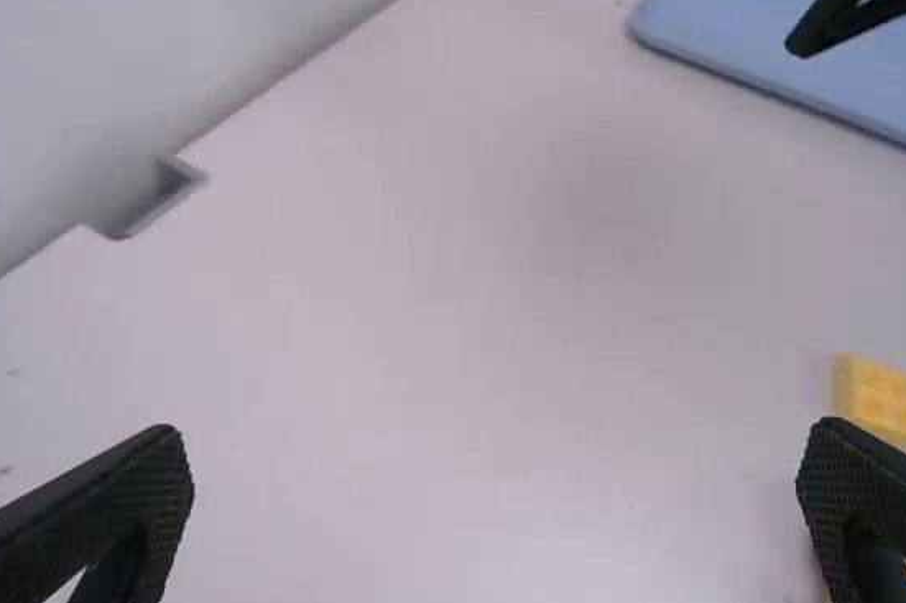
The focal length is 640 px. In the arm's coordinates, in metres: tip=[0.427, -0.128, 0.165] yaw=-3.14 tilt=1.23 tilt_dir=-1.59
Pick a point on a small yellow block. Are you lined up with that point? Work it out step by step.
Small yellow block: at (880, 400)
Where the gripper would land if lowered vertically: below the picture
Gap right in the picture ~ 0.205 m
Gap up in the picture ~ 0.120 m
Picture right, in the arm's axes = (cos(yaw), sin(yaw)) = (cos(-3.14), sin(-3.14)) = (-1.000, -0.002)
Picture up, in the arm's axes = (-sin(yaw), cos(yaw)) = (0.002, -1.000)
Move = gap right * picture right + gap up * picture up = 0.205 * (-1.000, -0.002) + 0.120 * (0.002, -1.000) = (-0.205, -0.120) m
New position = tip + move = (0.427, -0.128) + (-0.205, -0.120) = (0.222, -0.248) m
Distance to move = sqrt((-0.205)**2 + (-0.120)**2) = 0.238 m
Lined up (within 0.02 m)? 0.238 >= 0.02, so no
